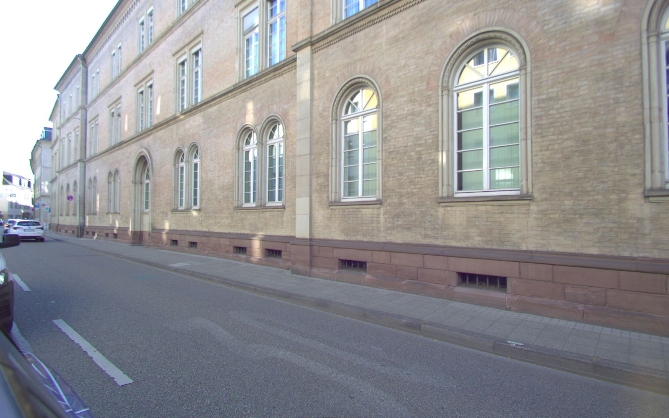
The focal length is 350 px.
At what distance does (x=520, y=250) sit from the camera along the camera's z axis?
5.51 meters

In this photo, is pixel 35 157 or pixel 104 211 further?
pixel 35 157

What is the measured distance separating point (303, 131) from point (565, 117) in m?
5.77

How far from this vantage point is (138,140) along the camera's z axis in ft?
62.6

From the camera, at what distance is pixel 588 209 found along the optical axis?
494 centimetres

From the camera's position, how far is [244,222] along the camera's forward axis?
38.1ft

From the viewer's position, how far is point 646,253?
14.6 feet

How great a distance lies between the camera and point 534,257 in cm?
531

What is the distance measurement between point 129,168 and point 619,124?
72.1 ft

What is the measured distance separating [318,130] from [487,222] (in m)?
4.65

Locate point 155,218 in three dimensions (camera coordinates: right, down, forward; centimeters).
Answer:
(-861, 54, 1718)

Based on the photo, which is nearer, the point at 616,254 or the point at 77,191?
the point at 616,254

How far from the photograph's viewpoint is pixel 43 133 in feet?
187

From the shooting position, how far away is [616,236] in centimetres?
473

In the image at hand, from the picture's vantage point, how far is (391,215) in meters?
7.21

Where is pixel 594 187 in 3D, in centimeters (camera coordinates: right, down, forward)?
(373, -27, 489)

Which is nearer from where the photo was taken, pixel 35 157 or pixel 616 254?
pixel 616 254

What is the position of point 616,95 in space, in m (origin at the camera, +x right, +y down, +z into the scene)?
(3.95, -1.50, 4.78)

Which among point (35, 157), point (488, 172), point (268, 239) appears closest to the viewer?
point (488, 172)

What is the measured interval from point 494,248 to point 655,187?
215 centimetres

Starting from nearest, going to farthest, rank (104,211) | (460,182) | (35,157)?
(460,182)
(104,211)
(35,157)

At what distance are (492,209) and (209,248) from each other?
10.4m

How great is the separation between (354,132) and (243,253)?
584cm
